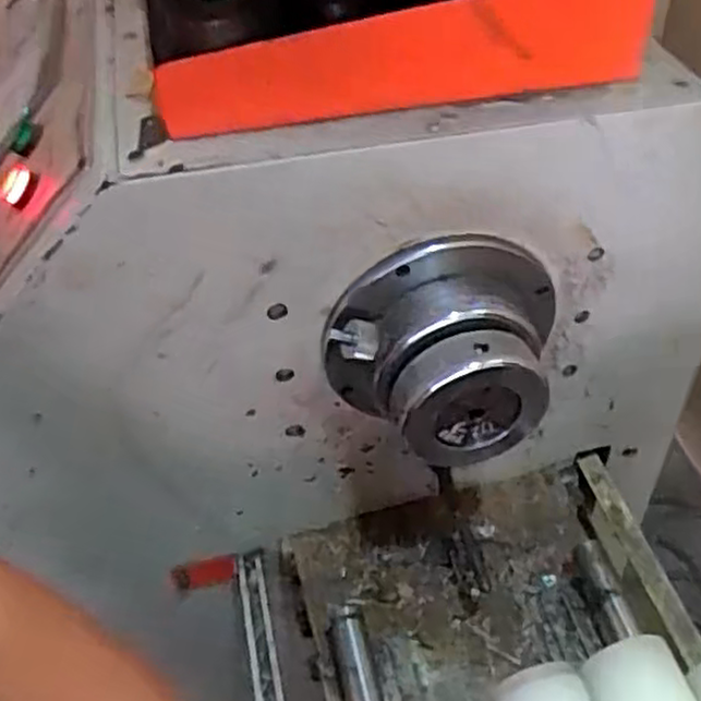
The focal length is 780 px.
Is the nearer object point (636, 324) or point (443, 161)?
point (443, 161)

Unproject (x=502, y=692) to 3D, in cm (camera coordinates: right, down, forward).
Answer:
(8.8, 19.7, 45.6)

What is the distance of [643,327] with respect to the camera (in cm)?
66.9

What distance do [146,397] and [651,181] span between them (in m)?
0.413

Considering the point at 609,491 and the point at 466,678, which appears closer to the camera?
the point at 466,678

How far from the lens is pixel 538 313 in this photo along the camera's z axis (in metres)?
0.630

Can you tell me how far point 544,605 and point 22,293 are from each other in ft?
1.683

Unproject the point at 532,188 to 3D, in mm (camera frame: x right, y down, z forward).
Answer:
(129, -115, 541)

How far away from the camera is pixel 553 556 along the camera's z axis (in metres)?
0.750

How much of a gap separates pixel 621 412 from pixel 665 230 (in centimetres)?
22.7

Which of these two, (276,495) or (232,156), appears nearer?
(232,156)

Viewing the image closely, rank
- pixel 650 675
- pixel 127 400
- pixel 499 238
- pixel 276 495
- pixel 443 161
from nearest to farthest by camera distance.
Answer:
pixel 650 675
pixel 443 161
pixel 499 238
pixel 127 400
pixel 276 495

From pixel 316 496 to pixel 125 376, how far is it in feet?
0.749

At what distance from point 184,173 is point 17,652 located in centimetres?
27.3

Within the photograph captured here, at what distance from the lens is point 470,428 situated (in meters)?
0.579

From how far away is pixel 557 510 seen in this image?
2.571ft

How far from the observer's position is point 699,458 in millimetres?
1420

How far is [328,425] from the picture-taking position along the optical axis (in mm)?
682

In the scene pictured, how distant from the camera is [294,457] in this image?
2.311 ft

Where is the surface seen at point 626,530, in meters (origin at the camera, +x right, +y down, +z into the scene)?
(0.277, 0.181, 0.774)

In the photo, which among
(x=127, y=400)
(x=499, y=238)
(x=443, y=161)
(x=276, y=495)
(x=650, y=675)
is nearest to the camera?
(x=650, y=675)

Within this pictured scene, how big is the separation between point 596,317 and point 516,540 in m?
0.243

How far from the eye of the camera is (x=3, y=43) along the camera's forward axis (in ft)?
3.499
